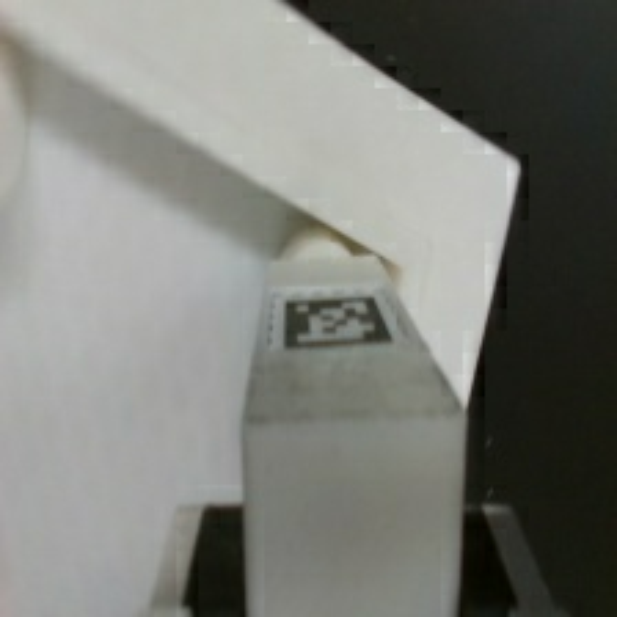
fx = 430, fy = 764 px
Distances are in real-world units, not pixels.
How far is the point at (320, 224) from the point at (100, 287)?
77 millimeters

How far is the point at (588, 326) from the point at (12, 227)?
205 millimeters

How far is the point at (544, 64) from the point at (411, 119)?
61 millimeters

80 millimeters — is the point at (588, 326) closer than that to the camera? Yes or no?
No

Estimate the distance from the camera to the point at (320, 224).
135 millimeters

